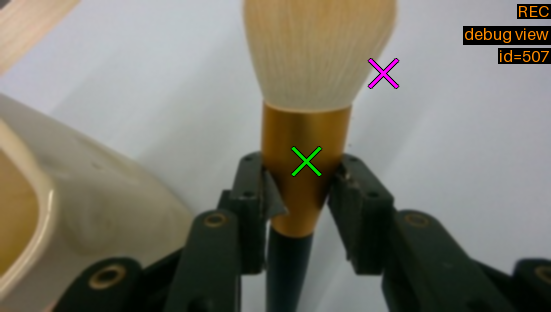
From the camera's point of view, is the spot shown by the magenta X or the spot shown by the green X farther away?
the spot shown by the magenta X
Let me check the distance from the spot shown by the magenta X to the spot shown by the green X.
0.146 m
